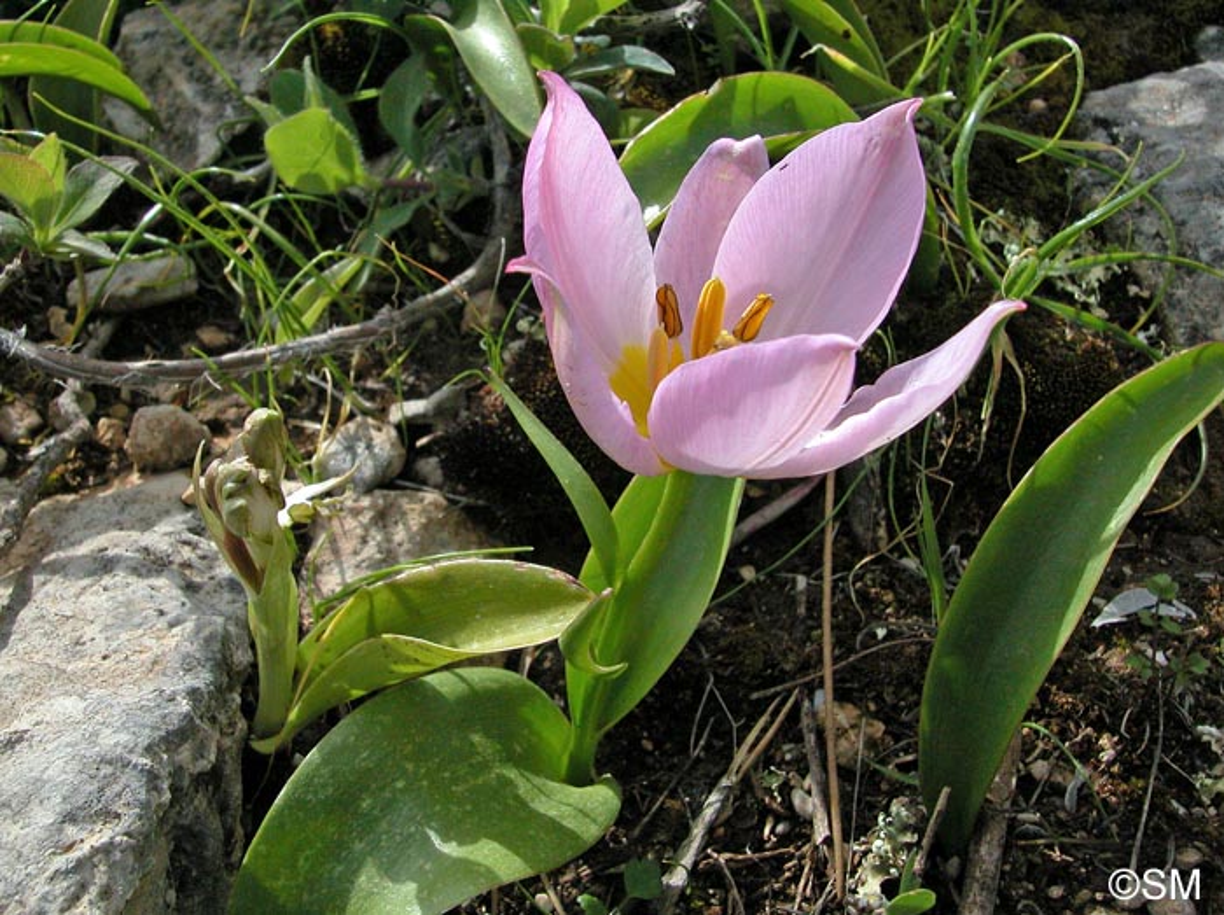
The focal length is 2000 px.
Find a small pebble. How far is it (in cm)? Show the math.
Pixel: (362, 454)
Endpoints: (315, 459), (404, 450)
Span in the image = √((404 - 315)² + (459 - 450)²) = 89 px
Actual span ≈ 1.4 cm
Distance = focal length · actual span / span in the image = 2000 · 1.4 / 89 = 31.5 cm
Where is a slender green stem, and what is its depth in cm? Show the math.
Pixel: (651, 600)
Endpoints: (567, 779), (707, 478)
Span in the image = √((707 - 567)² + (779 - 478)²) = 332 px
Actual span ≈ 4.0 cm
Distance = focal length · actual span / span in the image = 2000 · 4.0 / 332 = 24.1 cm
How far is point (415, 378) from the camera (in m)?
0.318
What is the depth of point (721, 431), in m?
0.206
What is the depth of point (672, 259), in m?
0.235
